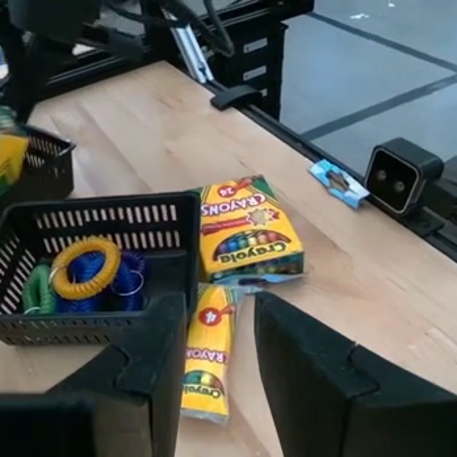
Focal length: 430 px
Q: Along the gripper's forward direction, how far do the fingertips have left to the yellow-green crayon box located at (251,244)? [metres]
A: 0.200 m
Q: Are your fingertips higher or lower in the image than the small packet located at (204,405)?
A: higher
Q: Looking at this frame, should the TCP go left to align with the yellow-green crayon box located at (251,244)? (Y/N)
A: N
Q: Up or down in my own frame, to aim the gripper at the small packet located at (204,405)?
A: down
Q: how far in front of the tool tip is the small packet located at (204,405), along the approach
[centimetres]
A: 9.4 cm
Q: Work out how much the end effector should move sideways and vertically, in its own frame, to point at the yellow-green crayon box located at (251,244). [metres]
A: right 0.039 m and down 0.056 m
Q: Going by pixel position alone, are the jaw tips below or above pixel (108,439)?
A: above
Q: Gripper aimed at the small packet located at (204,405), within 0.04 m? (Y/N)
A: N
